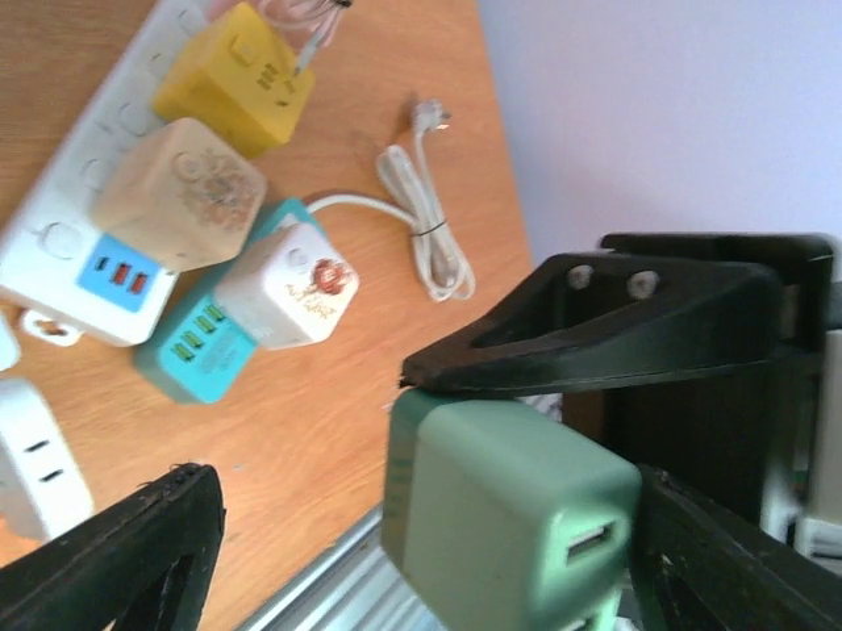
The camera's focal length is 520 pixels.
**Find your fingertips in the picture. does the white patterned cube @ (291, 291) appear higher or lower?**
higher

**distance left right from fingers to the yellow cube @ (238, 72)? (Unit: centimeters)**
10.1 centimeters to the left

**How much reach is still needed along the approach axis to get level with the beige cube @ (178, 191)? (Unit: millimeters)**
around 170 millimeters

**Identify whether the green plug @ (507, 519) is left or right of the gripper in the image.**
right

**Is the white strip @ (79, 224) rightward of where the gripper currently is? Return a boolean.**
false

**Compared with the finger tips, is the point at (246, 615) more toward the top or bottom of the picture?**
bottom

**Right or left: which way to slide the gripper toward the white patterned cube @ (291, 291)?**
left

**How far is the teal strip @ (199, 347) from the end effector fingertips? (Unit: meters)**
around 0.246 meters

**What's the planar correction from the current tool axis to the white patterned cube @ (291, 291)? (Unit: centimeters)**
7.4 centimeters to the left / 4.4 centimeters down

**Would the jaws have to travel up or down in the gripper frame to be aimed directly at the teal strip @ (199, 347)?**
down

